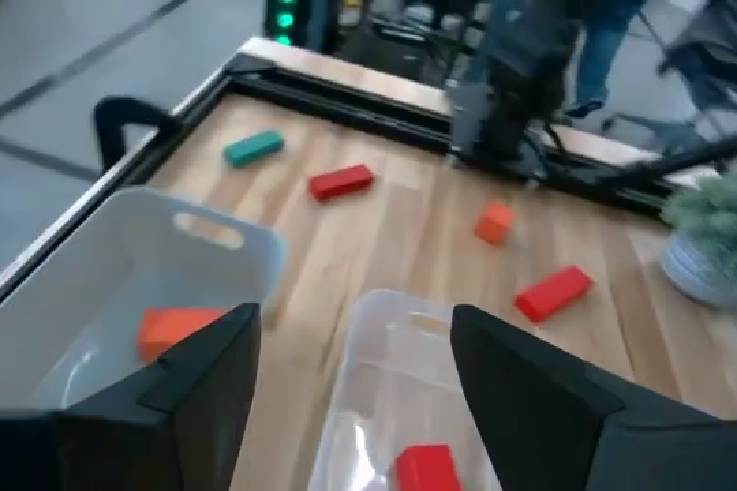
Quick one: fingertip distance to the small orange cube at pixel (494,220) (cm)? Digits only.

41.0

Relative to the gripper, is the white plastic tray at pixel (49,349) on the left?

yes

gripper-frame offset to the deep red block at pixel (425,461) (cm)? Digits only. Positive means right and up and forward.

5.5, -17.1, 12.5

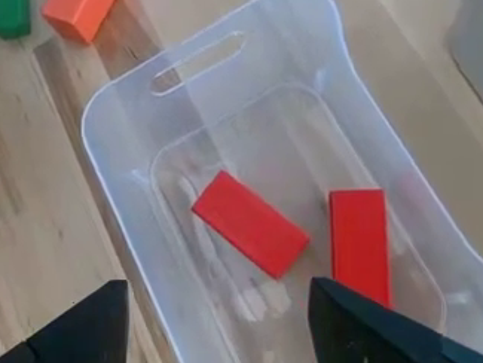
Quick one: fingertip distance to the red block at pixel (231,207) (cm)? Digits only.

15.9

